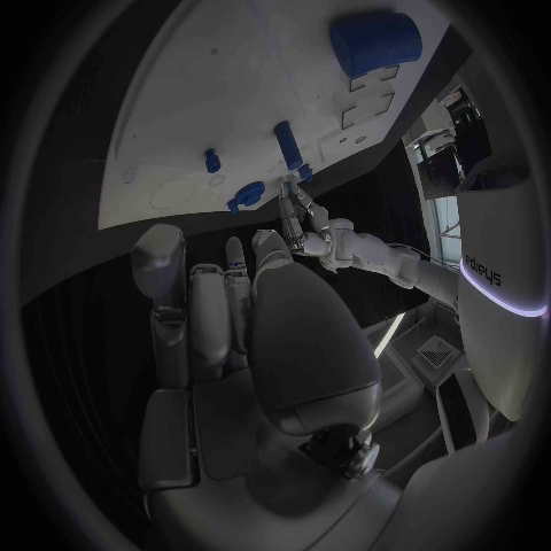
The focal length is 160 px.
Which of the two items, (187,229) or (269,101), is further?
(187,229)

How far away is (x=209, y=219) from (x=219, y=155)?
0.221 meters

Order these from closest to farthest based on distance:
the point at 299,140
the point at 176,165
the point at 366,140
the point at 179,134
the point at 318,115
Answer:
the point at 179,134 → the point at 176,165 → the point at 318,115 → the point at 299,140 → the point at 366,140

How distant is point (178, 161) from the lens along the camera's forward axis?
0.102 meters

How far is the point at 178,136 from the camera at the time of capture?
0.080 m

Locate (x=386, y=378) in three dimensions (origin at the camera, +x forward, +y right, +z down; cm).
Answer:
(174.4, 172.0, 124.5)

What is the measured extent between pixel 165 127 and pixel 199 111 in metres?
0.023

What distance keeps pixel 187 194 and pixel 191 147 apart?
9.8 cm

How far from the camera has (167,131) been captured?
2.75 inches

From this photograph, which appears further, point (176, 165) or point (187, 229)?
point (187, 229)

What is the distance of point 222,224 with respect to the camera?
0.418 meters

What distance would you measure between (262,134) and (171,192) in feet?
0.393

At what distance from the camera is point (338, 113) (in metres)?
0.126

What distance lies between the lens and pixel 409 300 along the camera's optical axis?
1080 mm

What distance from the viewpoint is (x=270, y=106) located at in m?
0.095

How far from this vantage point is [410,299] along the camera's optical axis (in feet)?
3.537

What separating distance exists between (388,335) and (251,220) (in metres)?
2.124

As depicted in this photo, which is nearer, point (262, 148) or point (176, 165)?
point (176, 165)

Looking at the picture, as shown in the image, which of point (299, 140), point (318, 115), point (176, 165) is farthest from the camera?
point (299, 140)

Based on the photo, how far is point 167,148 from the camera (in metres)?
0.083

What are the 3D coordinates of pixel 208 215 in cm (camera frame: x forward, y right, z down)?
(29.7, -13.3, -10.0)

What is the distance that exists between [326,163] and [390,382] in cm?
261.8

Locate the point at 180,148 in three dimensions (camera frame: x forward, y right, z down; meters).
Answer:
(0.091, -0.070, -0.078)
